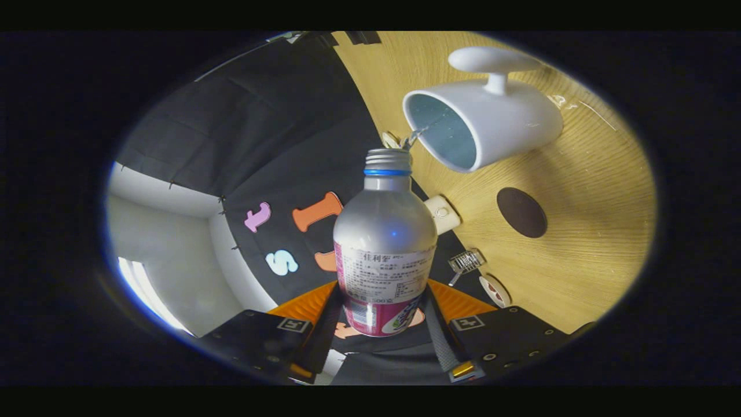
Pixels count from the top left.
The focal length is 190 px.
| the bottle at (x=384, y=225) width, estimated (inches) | 2 |
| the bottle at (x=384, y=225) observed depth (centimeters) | 9 |
